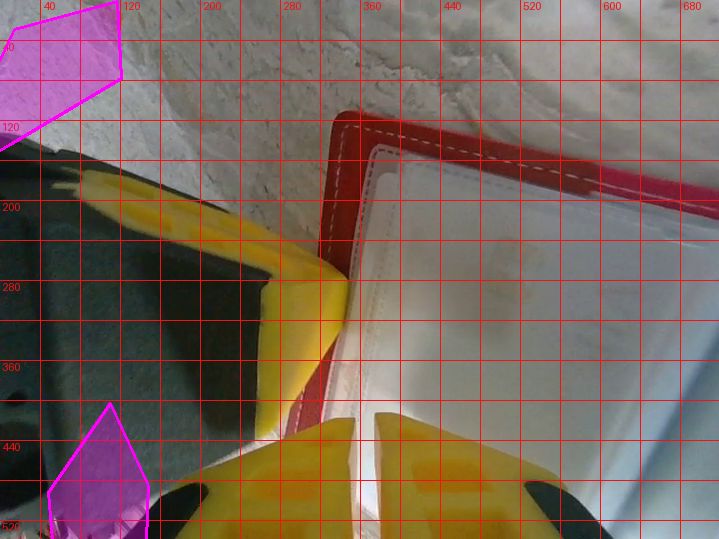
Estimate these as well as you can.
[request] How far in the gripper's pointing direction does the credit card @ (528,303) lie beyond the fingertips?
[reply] Roughly 0.6 centimeters ahead of the tips.
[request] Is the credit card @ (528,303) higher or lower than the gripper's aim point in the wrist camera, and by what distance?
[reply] Go 2.9 centimeters up.
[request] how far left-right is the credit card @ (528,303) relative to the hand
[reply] Estimate: 3.2 centimeters right.
